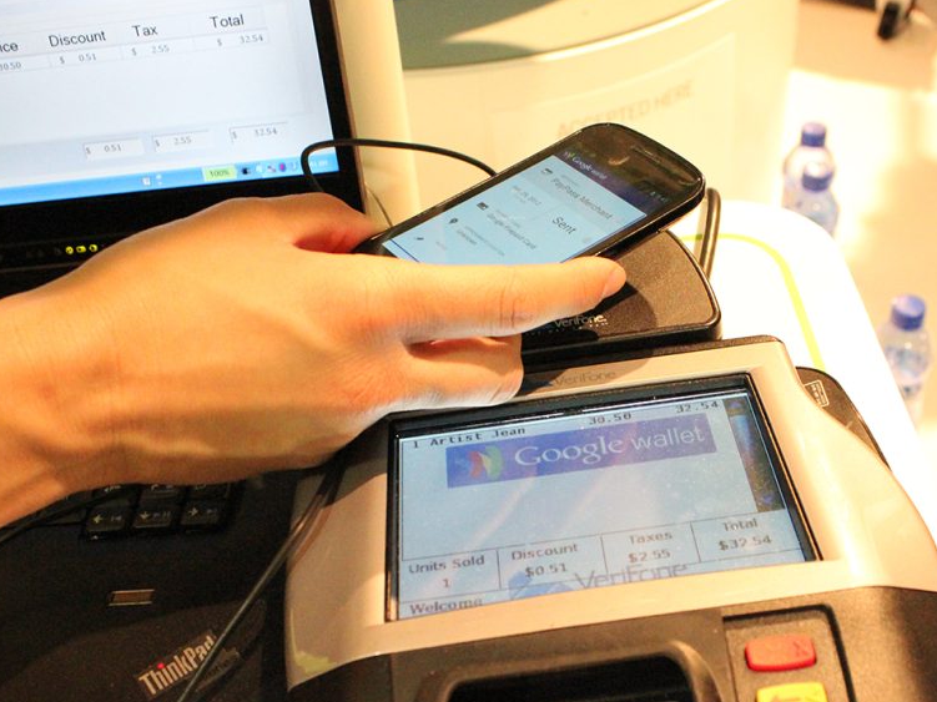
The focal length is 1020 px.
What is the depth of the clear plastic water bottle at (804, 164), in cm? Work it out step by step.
Endpoints: (820, 121), (787, 208)
Real span ≈ 9.0 cm
Span in pixels = √((820 − 787)² + (208 − 121)²) = 93 px
Depth = focal length × real span / span in pixels = 1020 × 9.0 / 93 = 98.7 cm
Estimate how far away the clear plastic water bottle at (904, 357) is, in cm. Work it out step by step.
Endpoints: (900, 295), (913, 419)
Real span ≈ 10.5 cm
Span in pixels = √((913 − 900)² + (419 − 295)²) = 125 px
Depth = focal length × real span / span in pixels = 1020 × 10.5 / 125 = 85.7 cm
